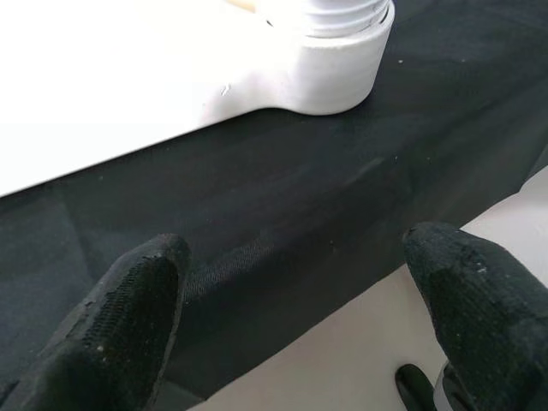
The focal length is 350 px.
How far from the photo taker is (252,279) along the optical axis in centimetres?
16.4

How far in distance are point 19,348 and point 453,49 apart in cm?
30.0

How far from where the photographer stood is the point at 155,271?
78 millimetres

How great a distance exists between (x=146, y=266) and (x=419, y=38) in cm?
25.7

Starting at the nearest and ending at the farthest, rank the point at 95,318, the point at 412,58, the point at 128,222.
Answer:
the point at 95,318 → the point at 128,222 → the point at 412,58

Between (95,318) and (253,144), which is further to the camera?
(253,144)

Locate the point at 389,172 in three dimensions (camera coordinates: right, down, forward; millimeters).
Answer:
(62, -18, 193)

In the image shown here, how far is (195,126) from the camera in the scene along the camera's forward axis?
0.668 ft

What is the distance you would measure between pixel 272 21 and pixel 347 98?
0.060 m

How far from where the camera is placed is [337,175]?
0.188 metres

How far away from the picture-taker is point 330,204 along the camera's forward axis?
0.596 feet

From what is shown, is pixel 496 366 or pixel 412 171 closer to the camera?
pixel 496 366

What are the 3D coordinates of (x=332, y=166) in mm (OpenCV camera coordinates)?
(30, -21, 191)

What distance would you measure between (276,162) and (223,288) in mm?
75

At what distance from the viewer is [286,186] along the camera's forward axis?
185 millimetres

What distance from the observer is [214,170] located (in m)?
0.190

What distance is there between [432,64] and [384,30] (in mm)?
77

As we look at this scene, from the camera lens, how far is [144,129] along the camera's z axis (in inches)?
7.76

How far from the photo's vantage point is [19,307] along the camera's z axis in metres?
0.147

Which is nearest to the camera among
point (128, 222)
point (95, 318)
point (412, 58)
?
point (95, 318)

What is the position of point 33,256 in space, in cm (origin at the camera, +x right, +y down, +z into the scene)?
(-11.3, 2.4, 16.1)

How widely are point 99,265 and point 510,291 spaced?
0.156m

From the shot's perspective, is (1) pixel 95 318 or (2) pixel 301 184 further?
(2) pixel 301 184
